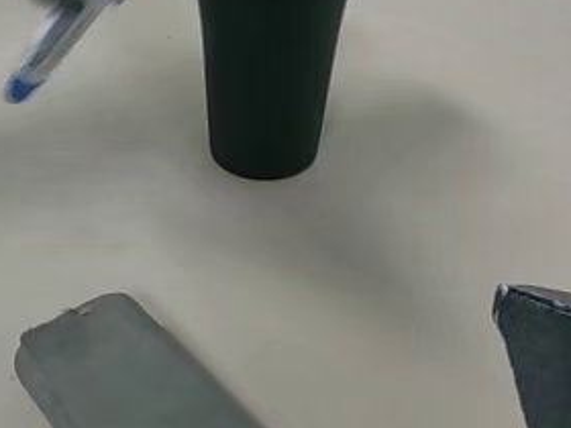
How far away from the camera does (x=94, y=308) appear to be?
0.998 ft

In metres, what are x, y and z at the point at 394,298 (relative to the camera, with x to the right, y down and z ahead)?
(0.044, 0.035, 0.344)

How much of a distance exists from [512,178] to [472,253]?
6.3 cm

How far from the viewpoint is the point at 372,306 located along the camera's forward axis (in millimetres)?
339

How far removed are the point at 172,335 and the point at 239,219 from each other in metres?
0.078

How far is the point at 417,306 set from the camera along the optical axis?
34.1 cm

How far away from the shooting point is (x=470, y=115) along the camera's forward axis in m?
0.457

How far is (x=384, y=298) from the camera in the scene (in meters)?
0.344

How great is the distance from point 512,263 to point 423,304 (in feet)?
0.164

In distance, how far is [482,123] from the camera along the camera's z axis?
0.451 meters

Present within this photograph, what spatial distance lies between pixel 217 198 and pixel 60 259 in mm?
83

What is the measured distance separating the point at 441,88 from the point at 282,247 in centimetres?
16.7

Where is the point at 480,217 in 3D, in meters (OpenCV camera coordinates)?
(0.087, 0.002, 0.389)

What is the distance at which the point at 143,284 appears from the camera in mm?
338

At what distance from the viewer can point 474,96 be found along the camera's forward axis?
473mm

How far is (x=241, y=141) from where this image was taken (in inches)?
15.32

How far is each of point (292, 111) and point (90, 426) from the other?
185mm

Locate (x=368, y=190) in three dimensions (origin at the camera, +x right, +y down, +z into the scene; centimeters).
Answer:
(3.8, -1.1, 39.9)
